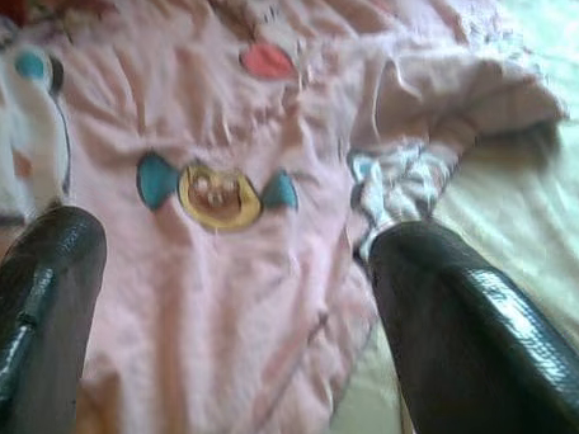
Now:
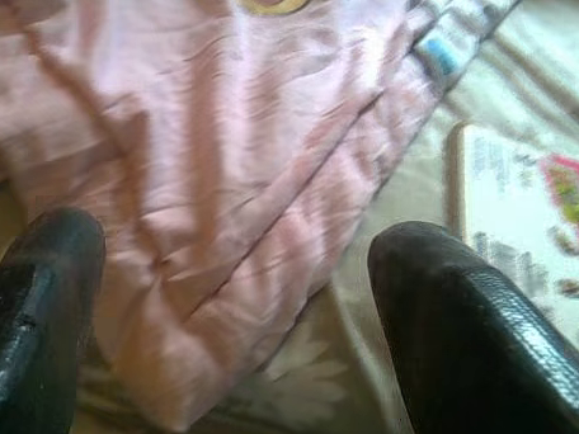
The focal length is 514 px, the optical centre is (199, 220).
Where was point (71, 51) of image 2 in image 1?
hidden
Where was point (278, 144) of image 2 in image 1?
[238, 385]
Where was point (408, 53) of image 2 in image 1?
[351, 263]
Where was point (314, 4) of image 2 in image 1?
[265, 218]
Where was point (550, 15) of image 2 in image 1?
[477, 190]
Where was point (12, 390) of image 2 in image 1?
on the gripper
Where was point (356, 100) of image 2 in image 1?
[306, 326]
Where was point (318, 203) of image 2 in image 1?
out of view
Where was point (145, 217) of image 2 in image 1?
out of view
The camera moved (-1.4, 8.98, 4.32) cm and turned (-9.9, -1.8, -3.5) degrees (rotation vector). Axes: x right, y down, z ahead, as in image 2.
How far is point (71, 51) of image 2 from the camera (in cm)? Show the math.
Match in image 1: hidden, so can't triangulate
Estimated depth: about 27.9 cm
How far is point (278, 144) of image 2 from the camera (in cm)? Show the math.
Match in image 1: (238, 385)
Lens distortion: small
Corrected for the turn = (238, 385) rotated by (9.9, 1.8, 3.5) degrees = (245, 294)
Disparity in y = 294 - 144 = 150 px
Pixels from centre = 294 - 220 = 74 px
Depth = (focal length * move down - pixels from centre * move ahead) / disparity = (514 * 8.98 - 74 * 4.32) / 150 = (4615.72 - 319.68) / 150 = 4296.04 / 150 = 28.6 cm
